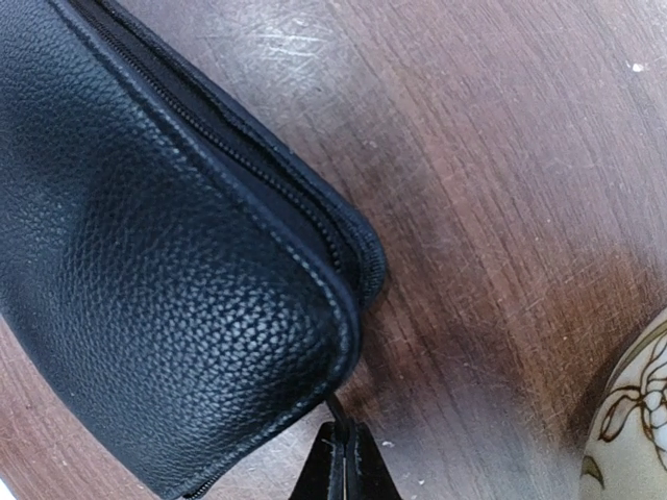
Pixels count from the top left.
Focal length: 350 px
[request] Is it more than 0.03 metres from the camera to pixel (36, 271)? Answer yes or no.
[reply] Yes.
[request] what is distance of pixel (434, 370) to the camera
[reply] ~0.096 metres.
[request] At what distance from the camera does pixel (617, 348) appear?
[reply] ~0.090 metres.
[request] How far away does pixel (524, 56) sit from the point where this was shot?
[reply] ~0.084 metres.
